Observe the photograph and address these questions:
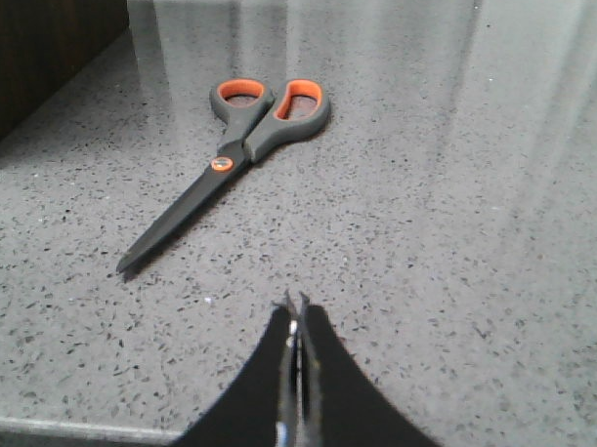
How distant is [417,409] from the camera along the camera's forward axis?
155 mm

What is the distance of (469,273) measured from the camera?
0.205 meters

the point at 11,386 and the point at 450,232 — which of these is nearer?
the point at 11,386

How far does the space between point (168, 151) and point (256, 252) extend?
9.3 centimetres

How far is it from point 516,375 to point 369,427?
0.120 m

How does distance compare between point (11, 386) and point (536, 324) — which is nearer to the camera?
point (11, 386)

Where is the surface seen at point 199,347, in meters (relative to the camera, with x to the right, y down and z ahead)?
(-0.034, 0.043, 0.167)

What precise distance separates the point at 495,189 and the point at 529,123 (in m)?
0.095

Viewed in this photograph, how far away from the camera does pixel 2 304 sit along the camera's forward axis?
0.572 ft

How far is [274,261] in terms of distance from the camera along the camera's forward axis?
0.660ft

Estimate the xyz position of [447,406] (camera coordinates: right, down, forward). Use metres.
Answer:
(0.047, 0.058, 0.156)

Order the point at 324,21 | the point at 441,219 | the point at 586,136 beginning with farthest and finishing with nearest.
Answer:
the point at 324,21, the point at 586,136, the point at 441,219

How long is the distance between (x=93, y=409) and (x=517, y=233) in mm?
190

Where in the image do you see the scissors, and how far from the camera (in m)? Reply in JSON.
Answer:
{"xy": [236, 158], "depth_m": 0.246}

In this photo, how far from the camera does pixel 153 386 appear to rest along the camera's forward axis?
155mm

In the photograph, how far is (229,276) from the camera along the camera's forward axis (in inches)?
7.58

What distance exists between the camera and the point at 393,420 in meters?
0.070

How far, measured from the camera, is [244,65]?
0.363 metres
